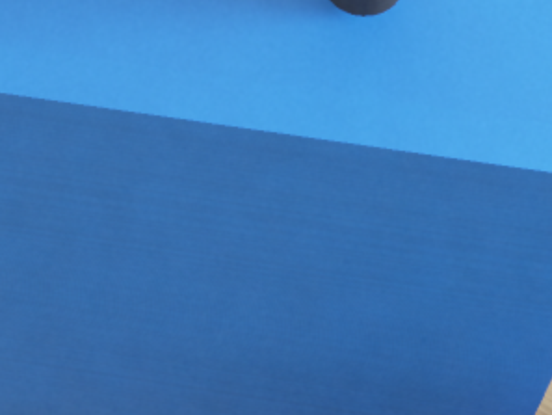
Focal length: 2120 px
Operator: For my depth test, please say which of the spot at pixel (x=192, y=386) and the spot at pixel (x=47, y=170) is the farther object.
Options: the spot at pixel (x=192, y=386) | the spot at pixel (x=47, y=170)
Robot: the spot at pixel (x=192, y=386)
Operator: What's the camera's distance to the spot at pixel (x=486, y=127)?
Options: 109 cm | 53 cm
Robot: 53 cm
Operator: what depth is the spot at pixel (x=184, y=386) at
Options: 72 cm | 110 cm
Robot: 72 cm
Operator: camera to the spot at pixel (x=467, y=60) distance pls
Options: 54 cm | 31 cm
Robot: 54 cm
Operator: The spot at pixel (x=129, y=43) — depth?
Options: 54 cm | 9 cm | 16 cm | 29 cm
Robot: 54 cm
